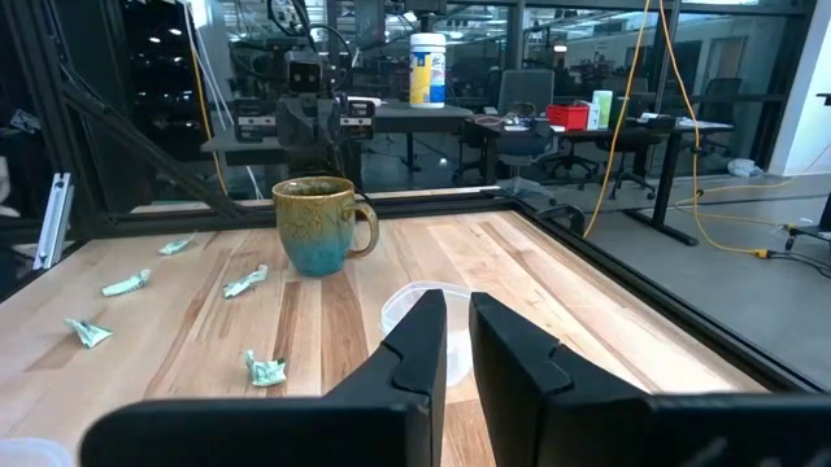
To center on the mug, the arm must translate left.
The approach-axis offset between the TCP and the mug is 0.375m.
